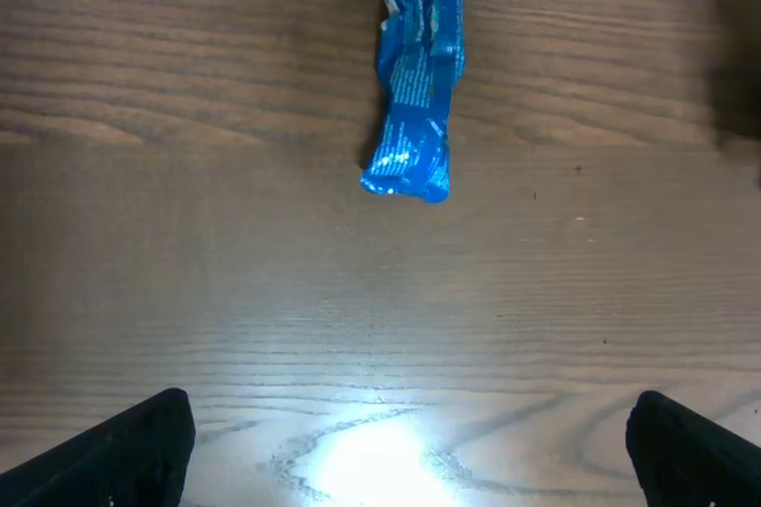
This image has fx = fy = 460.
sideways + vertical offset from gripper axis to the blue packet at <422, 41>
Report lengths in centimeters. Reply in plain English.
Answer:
Go 0.8cm to the right and 6.6cm up.
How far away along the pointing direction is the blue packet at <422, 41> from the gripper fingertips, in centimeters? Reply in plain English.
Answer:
About 23.8cm, forward only.
